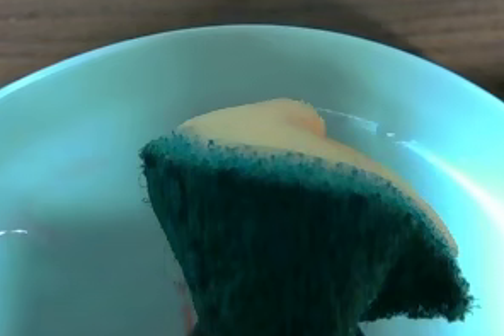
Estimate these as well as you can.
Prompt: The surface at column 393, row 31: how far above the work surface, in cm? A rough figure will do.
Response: 0 cm

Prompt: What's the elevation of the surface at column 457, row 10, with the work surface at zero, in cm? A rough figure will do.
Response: 0 cm

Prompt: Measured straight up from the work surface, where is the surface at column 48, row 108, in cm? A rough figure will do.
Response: 3 cm

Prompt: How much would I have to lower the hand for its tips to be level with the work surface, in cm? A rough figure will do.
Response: 5 cm

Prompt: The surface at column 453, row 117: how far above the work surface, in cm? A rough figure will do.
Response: 3 cm

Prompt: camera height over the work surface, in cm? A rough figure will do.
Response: 15 cm

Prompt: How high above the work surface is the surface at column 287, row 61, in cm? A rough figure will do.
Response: 3 cm

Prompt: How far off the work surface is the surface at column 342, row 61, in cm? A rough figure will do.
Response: 3 cm

